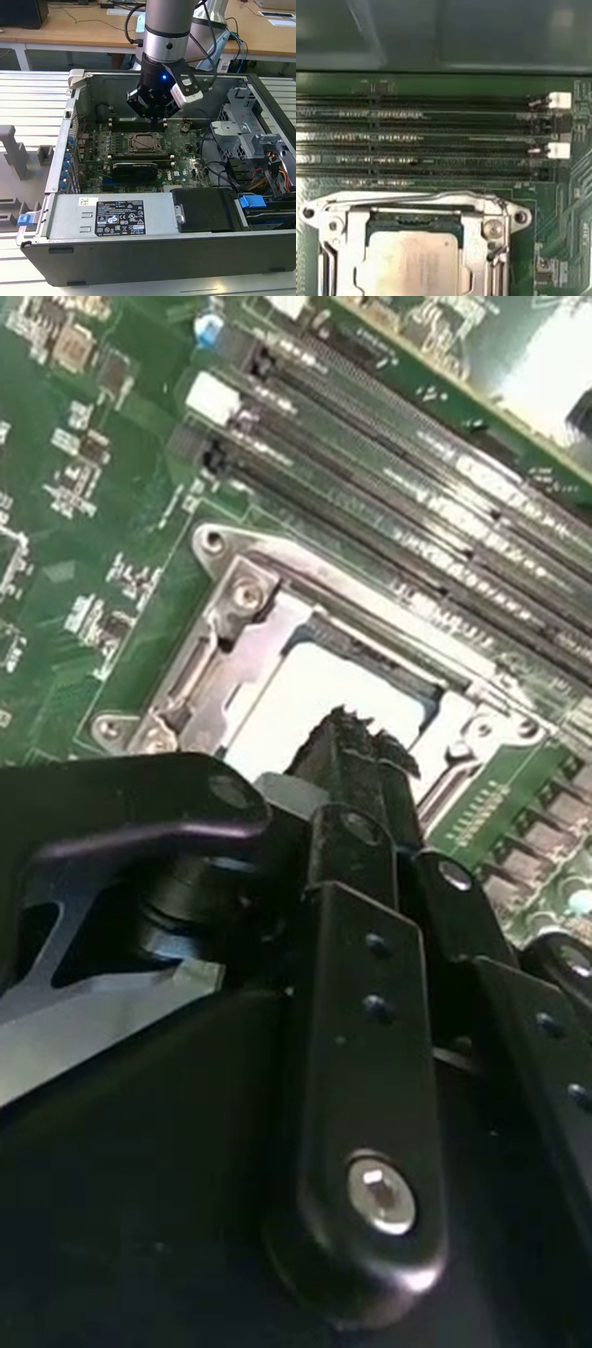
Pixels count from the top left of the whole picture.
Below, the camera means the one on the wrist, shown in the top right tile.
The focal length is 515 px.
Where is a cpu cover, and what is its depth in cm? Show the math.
Position in the image: (493, 279)
Edges: (318, 277), (507, 277)
Span in the image = 507 - 318 = 189 px
Actual span ~ 8.2 cm
Depth = focal length * actual span / span in the image = 515 * 8.2 / 189 = 22.3 cm
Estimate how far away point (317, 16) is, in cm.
16.1
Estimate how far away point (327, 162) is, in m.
0.228
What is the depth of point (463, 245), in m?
0.222
